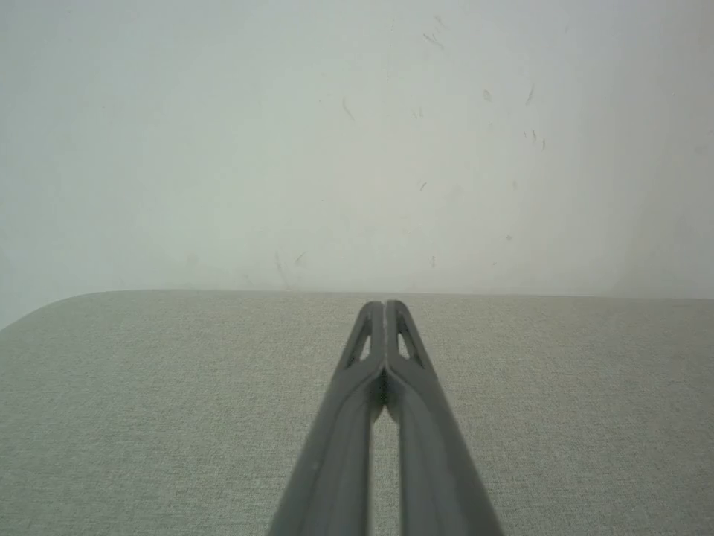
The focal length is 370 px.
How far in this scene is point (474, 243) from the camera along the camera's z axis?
23.55 inches

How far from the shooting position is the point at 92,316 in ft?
1.464

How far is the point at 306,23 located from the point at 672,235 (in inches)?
26.61

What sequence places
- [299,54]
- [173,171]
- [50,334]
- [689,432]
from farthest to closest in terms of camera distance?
[173,171], [299,54], [50,334], [689,432]

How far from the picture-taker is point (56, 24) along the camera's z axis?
49.3 centimetres

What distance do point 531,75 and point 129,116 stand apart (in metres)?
0.575

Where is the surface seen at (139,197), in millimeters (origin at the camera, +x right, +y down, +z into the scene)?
(-338, -110, 600)

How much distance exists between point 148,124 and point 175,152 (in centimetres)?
5.0

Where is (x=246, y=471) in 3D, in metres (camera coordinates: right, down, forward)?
(-0.069, 0.128, 0.238)

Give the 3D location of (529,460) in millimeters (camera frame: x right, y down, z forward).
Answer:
(112, 125, 227)

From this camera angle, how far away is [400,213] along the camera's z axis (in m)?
0.582

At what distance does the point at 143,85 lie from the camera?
52.3 centimetres

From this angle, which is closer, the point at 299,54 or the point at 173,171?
the point at 299,54

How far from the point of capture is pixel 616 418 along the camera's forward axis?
9.92 inches

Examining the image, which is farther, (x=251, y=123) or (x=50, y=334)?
(x=251, y=123)

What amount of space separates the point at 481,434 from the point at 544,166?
44.6 centimetres

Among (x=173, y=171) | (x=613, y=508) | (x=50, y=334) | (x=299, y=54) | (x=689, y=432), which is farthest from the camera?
(x=173, y=171)

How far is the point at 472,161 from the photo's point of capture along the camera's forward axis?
1.767ft

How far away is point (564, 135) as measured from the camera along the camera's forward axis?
512 millimetres

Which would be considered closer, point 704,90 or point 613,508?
point 613,508

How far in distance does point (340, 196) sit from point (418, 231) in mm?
138

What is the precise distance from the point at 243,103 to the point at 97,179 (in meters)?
0.264

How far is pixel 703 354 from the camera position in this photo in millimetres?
324
